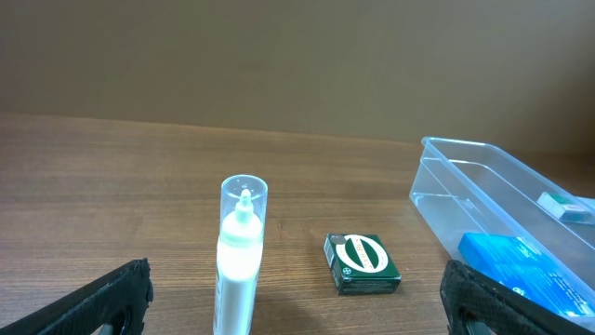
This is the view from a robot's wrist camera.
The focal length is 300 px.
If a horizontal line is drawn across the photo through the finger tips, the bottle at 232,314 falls below it.
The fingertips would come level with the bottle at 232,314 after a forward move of 2.6 inches.
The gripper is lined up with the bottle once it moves 1.7 inches to the left and 4.1 inches down.
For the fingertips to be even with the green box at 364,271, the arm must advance 6.1 inches.
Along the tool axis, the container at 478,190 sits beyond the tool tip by 8.4 inches.
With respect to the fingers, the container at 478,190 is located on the right.
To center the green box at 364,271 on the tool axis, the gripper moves 2.6 inches to the right and 6.0 inches down.
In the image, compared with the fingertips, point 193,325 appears lower.
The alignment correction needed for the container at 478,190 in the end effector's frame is 7.8 inches to the right and 3.7 inches down.
